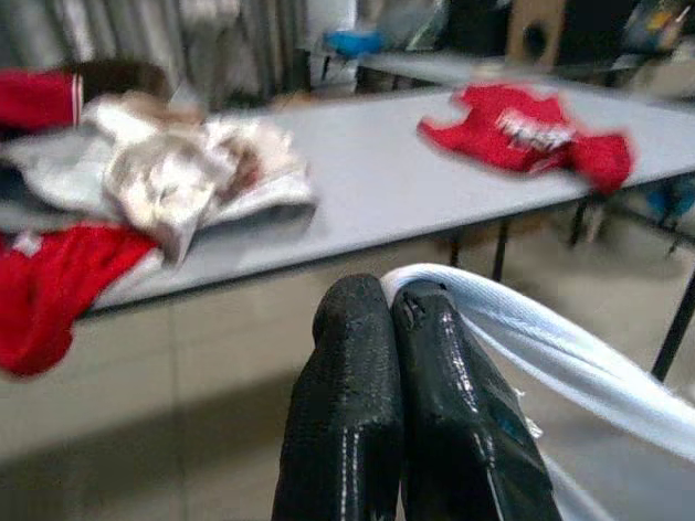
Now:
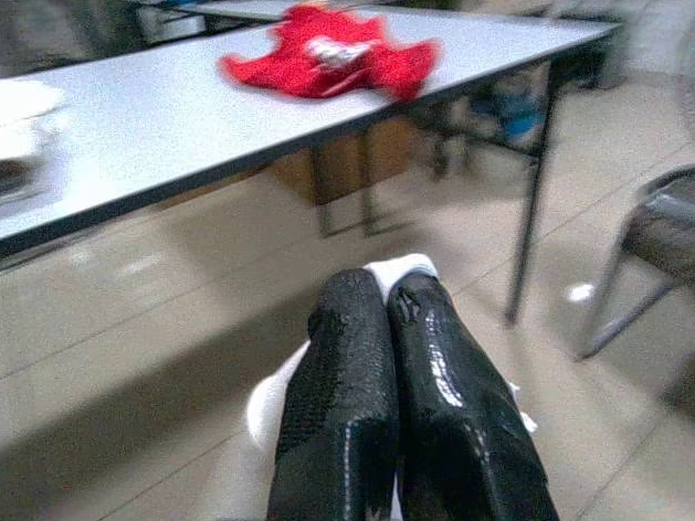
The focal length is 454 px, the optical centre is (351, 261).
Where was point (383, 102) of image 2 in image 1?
[583, 186]
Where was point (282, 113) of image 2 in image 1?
[493, 184]
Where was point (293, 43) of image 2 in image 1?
[484, 115]
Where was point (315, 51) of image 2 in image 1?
[511, 128]
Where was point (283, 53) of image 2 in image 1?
[475, 124]
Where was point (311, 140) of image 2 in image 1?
[522, 214]
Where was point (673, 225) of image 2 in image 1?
out of view
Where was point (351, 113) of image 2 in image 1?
[558, 195]
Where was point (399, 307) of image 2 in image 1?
on the gripper
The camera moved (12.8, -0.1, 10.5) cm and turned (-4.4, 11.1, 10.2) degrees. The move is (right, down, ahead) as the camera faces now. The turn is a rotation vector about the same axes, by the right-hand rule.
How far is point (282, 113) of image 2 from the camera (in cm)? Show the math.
Same point in image 1: (493, 184)
Lens distortion: small
Without the rotation = (493, 184) rotated by (4.4, -11.1, -10.2) degrees = (385, 135)
Shift in x = 385 - 282 = 103 px
Pixels from centre = 385 - 351 = 34 px
Depth = (focal length × move right - pixels from centre × move ahead) / shift = (454 × 12.8 - 34 × 10.5) / 103 = (5811.2 - 357) / 103 = 5454.2 / 103 = 53.0 cm
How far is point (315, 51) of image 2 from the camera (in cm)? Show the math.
Same point in image 1: (511, 128)
Lens distortion: small
Without the rotation = (511, 128) rotated by (4.4, -11.1, -10.2) degrees = (392, 77)
Shift in x = 392 - 315 = 77 px
Pixels from centre = 392 - 351 = 41 px
Depth = (focal length × move right - pixels from centre × move ahead) / shift = (454 × 12.8 - 41 × 10.5) / 77 = (5811.2 - 430.5) / 77 = 5380.7 / 77 = 69.9 cm
